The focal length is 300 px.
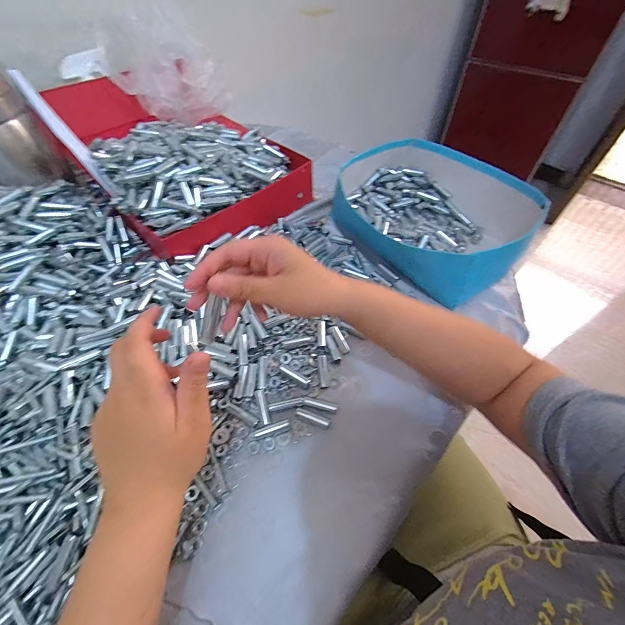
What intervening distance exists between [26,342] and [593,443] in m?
0.599

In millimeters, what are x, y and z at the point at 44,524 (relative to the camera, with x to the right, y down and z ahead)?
(-236, 187, 266)

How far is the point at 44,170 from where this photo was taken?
0.504 meters

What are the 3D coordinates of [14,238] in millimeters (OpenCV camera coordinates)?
(-427, -106, 434)

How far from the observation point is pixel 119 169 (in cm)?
45.9

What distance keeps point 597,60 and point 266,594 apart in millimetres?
2052

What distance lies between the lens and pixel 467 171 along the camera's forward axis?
52.3cm

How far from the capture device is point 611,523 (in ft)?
0.690

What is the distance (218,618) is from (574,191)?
9.115ft

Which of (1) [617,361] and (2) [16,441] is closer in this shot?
(2) [16,441]

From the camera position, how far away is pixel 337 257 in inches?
19.38

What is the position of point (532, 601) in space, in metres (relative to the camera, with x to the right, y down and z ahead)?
(0.148, 0.194, 0.203)

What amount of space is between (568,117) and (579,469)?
2.019 metres

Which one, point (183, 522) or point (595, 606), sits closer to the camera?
point (595, 606)

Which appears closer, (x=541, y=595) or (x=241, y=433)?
(x=541, y=595)

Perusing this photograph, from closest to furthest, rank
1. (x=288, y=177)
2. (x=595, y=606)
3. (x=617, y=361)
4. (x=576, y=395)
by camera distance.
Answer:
(x=595, y=606) < (x=576, y=395) < (x=288, y=177) < (x=617, y=361)

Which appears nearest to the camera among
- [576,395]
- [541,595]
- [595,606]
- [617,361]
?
[595,606]

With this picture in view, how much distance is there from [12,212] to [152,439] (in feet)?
1.589

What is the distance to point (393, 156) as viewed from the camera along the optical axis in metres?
0.593

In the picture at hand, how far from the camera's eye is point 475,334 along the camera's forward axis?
0.281 meters

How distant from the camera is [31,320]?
1.319 feet

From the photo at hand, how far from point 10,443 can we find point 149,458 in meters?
0.236

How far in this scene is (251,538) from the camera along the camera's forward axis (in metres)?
0.278
